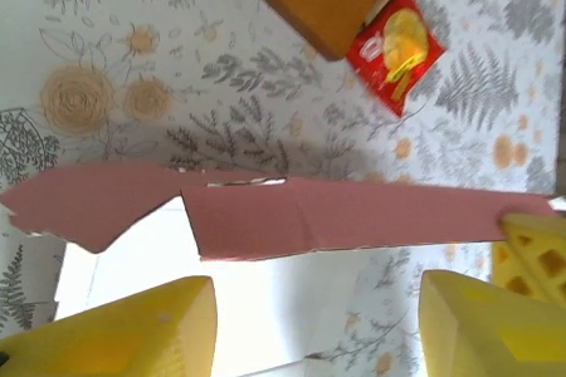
Q1. how far forward along the tool axis is the red-yellow snack packet at (396, 48) relative to the finger tips
1. 0.349m
2. 0.589m
A1. 1

Q2. Relative to the gripper, how far over to the left or right is the red-yellow snack packet at (396, 48)?
1. 0.074m to the left
2. 0.074m to the right
A2. 2

